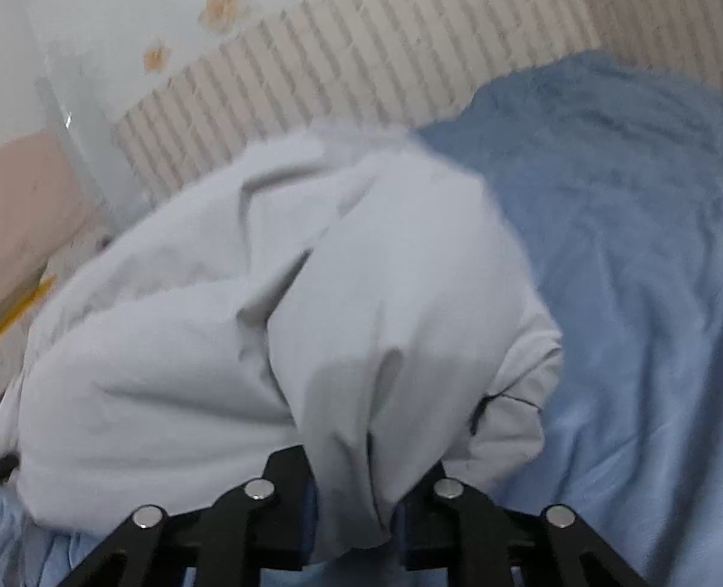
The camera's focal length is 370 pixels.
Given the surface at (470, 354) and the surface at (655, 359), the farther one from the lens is the surface at (655, 359).
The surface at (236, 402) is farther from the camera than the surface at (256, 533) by 4.0 cm.
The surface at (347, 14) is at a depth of 101.5 cm.
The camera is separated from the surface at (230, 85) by 114.8 cm.
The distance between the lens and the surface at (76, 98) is 110.2 cm.
